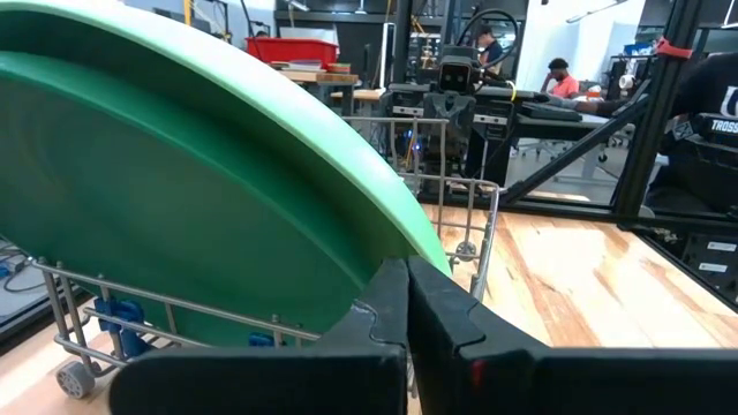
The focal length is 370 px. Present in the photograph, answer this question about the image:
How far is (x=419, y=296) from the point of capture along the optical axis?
0.08 metres

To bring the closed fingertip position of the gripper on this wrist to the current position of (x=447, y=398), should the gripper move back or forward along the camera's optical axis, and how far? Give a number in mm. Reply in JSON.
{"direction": "back", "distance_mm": 42}

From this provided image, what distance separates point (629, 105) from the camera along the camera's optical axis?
0.65 metres

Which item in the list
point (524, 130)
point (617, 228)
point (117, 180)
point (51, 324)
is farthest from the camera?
point (524, 130)

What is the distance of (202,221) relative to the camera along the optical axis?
0.19m

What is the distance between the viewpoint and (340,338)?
2.41 inches

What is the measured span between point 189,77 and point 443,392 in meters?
0.10

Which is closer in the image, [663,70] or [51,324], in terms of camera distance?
[51,324]

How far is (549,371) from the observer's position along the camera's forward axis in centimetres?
3.7

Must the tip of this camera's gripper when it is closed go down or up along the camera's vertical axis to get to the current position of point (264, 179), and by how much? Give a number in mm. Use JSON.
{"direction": "up", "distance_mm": 28}

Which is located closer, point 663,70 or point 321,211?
point 321,211

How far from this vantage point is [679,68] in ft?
2.00

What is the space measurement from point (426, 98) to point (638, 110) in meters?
0.39

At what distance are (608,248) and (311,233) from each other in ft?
2.09

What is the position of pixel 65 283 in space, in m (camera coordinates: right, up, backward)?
(-0.187, -0.044, -0.226)

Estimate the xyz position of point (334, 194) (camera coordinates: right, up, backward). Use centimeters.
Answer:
(-1.2, 0.5, -12.2)

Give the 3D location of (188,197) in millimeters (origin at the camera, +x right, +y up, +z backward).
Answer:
(-88, 6, -178)

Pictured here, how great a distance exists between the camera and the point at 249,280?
0.682ft

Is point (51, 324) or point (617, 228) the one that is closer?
point (51, 324)

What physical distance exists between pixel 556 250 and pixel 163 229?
556 millimetres

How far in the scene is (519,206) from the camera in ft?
2.42

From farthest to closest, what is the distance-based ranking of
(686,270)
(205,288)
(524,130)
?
(524,130) → (686,270) → (205,288)

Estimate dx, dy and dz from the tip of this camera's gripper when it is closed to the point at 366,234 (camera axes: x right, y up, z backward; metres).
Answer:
(-0.012, 0.011, -0.019)

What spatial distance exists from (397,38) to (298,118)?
1.25 m

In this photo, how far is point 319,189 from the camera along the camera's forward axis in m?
0.12

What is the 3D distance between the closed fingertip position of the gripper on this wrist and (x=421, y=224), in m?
0.02

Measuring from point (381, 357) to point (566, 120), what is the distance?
1324 mm
